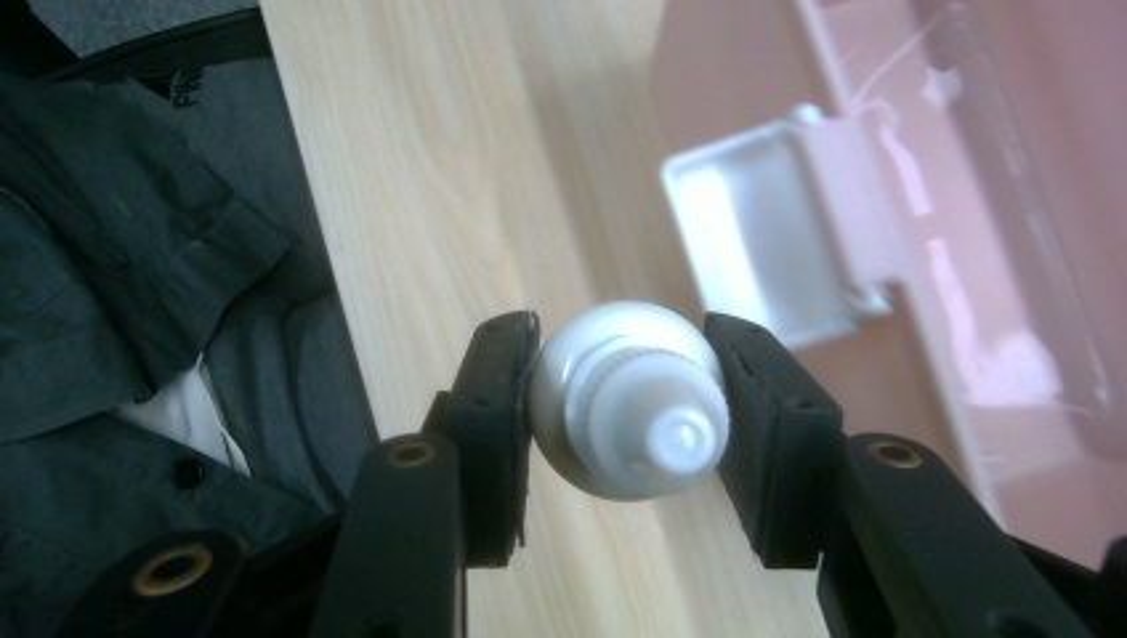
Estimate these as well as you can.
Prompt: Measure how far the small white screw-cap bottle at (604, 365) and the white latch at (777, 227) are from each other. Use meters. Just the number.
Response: 0.062

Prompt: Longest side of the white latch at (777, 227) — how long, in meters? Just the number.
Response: 0.046

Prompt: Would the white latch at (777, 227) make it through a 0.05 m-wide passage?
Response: Yes

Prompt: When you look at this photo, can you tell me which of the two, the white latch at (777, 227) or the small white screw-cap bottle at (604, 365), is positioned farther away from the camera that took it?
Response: white latch

